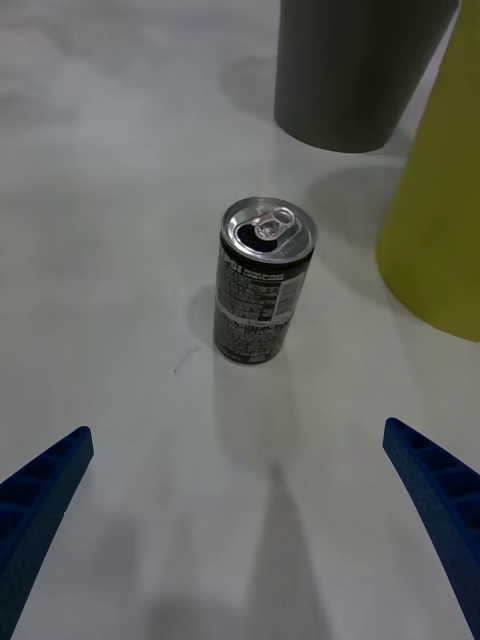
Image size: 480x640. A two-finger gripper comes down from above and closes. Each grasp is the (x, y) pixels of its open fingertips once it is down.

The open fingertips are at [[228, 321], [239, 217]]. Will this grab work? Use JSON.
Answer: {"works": true}

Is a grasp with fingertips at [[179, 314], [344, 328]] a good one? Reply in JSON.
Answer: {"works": false, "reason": "slips"}

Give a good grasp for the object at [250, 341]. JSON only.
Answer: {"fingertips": [[199, 252], [322, 280]]}

